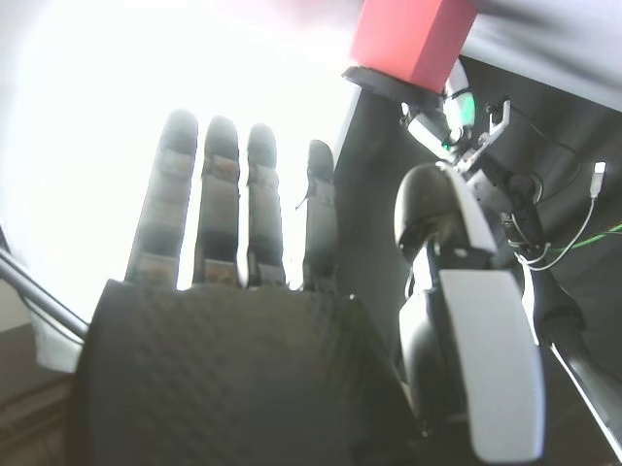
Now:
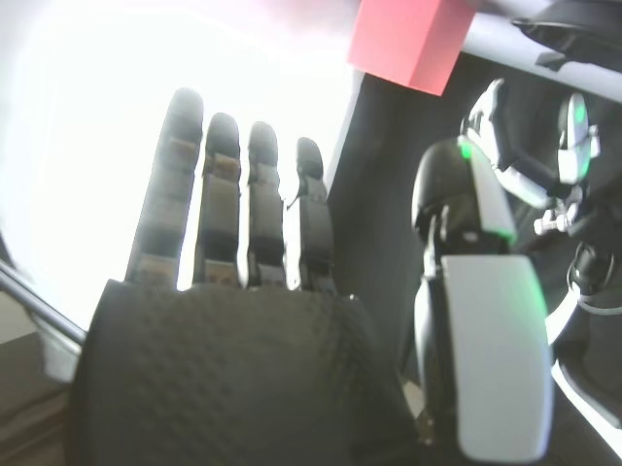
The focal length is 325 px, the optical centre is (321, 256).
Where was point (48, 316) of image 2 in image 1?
[45, 303]
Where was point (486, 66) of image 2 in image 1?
[484, 71]
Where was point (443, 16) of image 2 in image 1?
[445, 14]
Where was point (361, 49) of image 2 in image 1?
[363, 45]
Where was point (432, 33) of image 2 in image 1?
[434, 30]
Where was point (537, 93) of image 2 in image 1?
[534, 98]
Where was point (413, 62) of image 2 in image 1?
[415, 58]
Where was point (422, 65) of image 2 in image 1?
[423, 62]
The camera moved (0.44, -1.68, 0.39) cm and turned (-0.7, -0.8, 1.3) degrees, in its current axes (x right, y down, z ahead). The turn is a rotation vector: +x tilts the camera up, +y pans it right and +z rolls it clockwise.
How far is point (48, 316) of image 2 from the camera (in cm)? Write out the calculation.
In image 1: (45, 303)
Lens distortion: too large to triangulate
Depth by eye ≈ 46.0 cm
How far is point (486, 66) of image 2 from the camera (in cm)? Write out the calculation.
In image 1: (484, 71)
Lens distortion: small
Without the rotation = (484, 71) rotated by (0.7, 0.8, -1.3) degrees = (487, 61)
Parallax in y = 61 − 66 = -5 px, too small to triangulate
Depth by eye ≈ 81.8 cm
